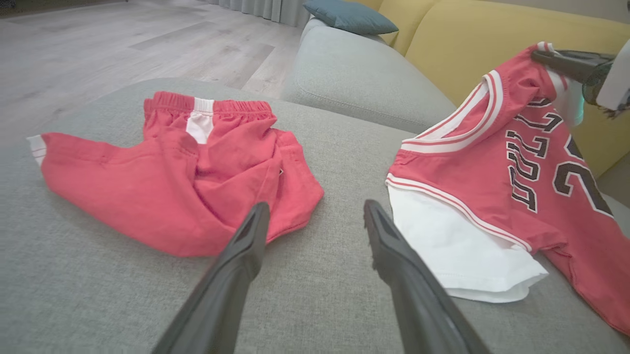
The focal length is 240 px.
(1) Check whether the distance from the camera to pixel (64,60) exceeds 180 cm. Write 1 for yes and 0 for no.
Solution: 0
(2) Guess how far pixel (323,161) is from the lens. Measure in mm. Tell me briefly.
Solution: The z-distance from the camera to pixel (323,161) is 276 mm.
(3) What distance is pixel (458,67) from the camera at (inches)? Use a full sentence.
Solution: Relative to the camera, pixel (458,67) sits at a depth of 34.7 in.
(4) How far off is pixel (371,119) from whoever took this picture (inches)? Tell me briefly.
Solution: The depth of pixel (371,119) is 23.3 in.
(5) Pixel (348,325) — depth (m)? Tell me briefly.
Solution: The depth of pixel (348,325) is 0.157 m.
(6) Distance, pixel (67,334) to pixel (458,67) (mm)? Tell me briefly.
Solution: The estimated distance from pixel (458,67) to pixel (67,334) is 1146 mm.
